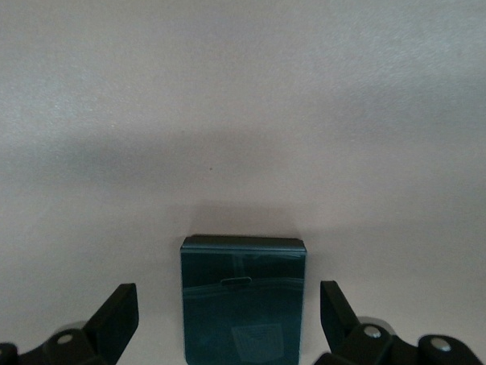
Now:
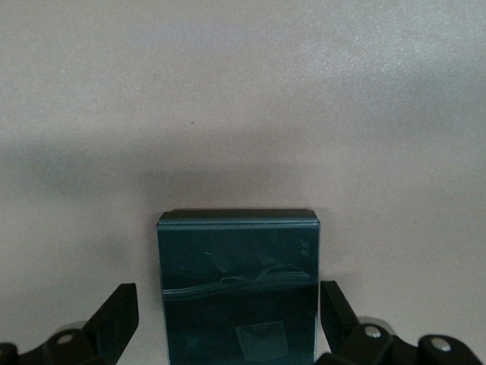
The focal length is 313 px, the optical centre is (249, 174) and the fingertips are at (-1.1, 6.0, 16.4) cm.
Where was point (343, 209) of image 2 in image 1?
[328, 232]
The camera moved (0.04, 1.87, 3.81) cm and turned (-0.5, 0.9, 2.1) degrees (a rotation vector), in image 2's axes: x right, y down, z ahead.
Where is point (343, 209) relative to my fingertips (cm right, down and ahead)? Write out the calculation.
In image 1: (328, 232)
Lens distortion: small
Without the rotation = (328, 232) rotated by (0.5, -0.9, -2.1) degrees = (325, 226)
Shift in x = 325 − 343 = -18 px
Pixels from centre = 325 − 249 = 76 px
Depth = (focal length × move right − pixels from centre × move ahead) / shift = (313 × 0.04 − 76 × 3.81) / (-18) = (12.52 − 289.56) / (-18) = -277.04 / (-18) = 15.4 cm
Right of the camera = (x − centre x) × depth / focal length = (343 − 249) × 15.4 / 313 = 4.6 cm
Down from the camera = (y − centre y) × depth / focal length = (209 − 174) × 15.4 / 313 = 1.7 cm
From the fingertips = (right, down, depth) − fingertips = (4.6, 1.7, 15.4) − (-1.1, 6.0, 16.4) = (5.7, -4.3, -1.0) cm
Is that point where the fingertips would close? no
